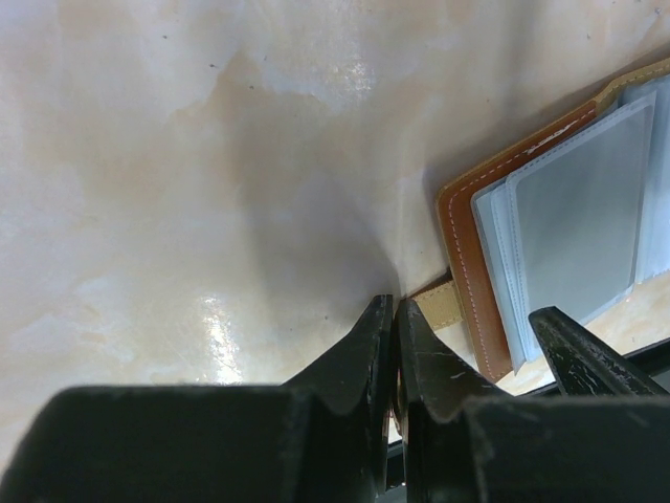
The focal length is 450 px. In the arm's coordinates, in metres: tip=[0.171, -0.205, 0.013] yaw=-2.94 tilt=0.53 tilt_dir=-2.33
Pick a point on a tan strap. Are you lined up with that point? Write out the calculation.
Tan strap: pixel (436, 299)
Going straight down, the gripper lands at: (387, 304)
Offset right in the picture ~ 0.019 m
Offset up in the picture ~ -0.003 m
Picture right, in the arm's axes = (cos(yaw), sin(yaw)) = (cos(-2.94), sin(-2.94)) = (-0.980, -0.200)
Picture up, in the arm's axes = (-sin(yaw), cos(yaw)) = (0.200, -0.980)
Move = offset right * picture right + offset up * picture up = 0.019 * (-0.980, -0.200) + (-0.003) * (0.200, -0.980) = (-0.019, -0.001) m
New position = tip + move = (0.171, -0.205) + (-0.019, -0.001) = (0.152, -0.206) m
Length of the move = sqrt((-0.019)**2 + (-0.001)**2) = 0.019 m
Lined up (within 0.02 m)? 0.019 < 0.02, so yes
